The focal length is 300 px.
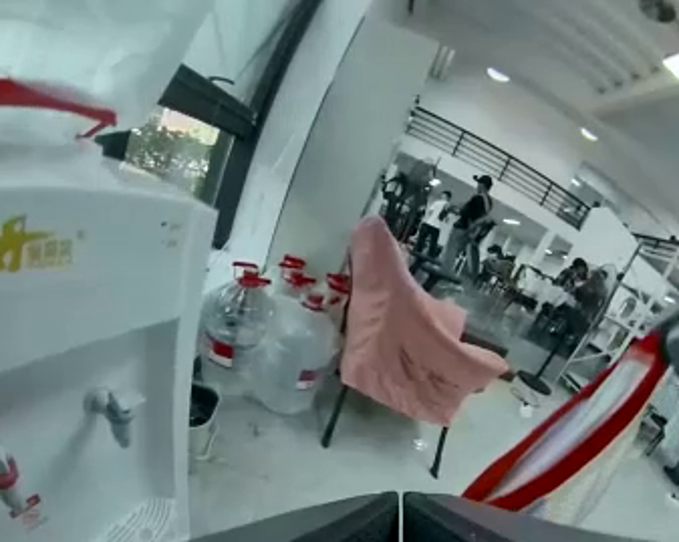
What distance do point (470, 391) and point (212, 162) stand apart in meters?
1.61

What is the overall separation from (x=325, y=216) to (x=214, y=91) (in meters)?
0.79

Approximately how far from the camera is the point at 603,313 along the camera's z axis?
2.80 m

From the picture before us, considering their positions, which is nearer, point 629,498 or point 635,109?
point 629,498

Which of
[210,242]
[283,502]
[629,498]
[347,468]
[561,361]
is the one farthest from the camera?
[561,361]

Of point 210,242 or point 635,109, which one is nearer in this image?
point 210,242

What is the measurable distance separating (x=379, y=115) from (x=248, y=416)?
5.093ft

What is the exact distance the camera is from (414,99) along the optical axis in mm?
1541

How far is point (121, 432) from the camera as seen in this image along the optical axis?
240mm

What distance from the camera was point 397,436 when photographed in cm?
124.8

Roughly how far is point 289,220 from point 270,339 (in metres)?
0.79

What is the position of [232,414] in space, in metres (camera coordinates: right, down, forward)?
(-0.436, 0.535, 1.092)

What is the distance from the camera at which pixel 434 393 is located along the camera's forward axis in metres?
1.01

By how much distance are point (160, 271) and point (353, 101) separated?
5.329 feet

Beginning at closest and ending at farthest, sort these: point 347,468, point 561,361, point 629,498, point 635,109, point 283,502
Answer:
point 283,502 < point 347,468 < point 629,498 < point 635,109 < point 561,361

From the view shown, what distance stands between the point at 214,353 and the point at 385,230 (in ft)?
2.59

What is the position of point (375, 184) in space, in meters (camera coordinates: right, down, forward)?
(0.185, -0.469, 1.660)

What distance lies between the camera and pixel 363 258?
1.03 m

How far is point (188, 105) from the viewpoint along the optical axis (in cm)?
108.3

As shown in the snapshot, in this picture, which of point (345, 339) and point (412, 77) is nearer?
point (345, 339)

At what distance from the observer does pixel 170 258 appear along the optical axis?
24.2 cm

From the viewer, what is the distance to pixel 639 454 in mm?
1795

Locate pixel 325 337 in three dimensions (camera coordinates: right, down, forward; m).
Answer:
(-0.058, 0.250, 1.151)
